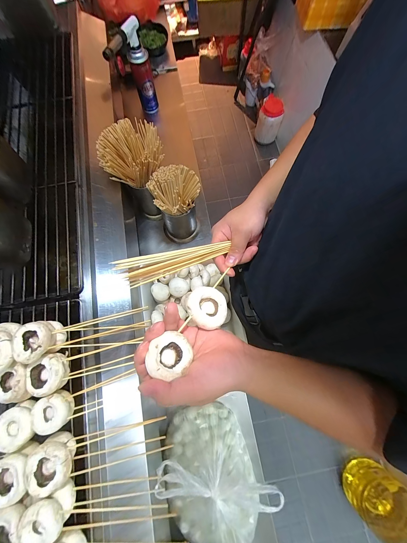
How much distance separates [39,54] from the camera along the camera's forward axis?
2.025ft

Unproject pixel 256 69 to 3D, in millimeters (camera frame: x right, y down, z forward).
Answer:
(360, -1376, 1407)

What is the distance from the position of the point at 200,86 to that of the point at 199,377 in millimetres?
2178

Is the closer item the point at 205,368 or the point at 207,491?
the point at 205,368

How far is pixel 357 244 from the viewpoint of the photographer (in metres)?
0.36

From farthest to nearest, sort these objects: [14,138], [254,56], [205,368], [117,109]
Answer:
[254,56]
[117,109]
[14,138]
[205,368]

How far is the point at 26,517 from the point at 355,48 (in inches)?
28.99

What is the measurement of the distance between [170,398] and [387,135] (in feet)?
1.52

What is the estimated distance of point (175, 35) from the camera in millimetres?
1543

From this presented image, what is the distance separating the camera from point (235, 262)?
1.072 ft

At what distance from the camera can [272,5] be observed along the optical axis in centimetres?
115.6

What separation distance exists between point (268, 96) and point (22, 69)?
56.04 inches

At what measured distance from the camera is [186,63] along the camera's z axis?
1.61 meters

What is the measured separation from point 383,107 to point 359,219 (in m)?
0.16

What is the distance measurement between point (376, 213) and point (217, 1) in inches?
70.91

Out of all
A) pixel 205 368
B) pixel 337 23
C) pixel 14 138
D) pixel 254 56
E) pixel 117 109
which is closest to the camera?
pixel 205 368

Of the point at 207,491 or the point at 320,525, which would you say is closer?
the point at 207,491

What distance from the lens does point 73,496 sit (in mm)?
299

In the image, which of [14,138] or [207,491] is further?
[14,138]

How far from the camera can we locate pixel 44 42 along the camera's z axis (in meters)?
0.58

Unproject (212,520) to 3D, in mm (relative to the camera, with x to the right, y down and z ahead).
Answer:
(19, 509, 422)

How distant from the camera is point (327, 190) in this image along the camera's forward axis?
1.208ft

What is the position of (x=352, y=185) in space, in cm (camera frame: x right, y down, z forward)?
(25.5, -14.7, 35.2)
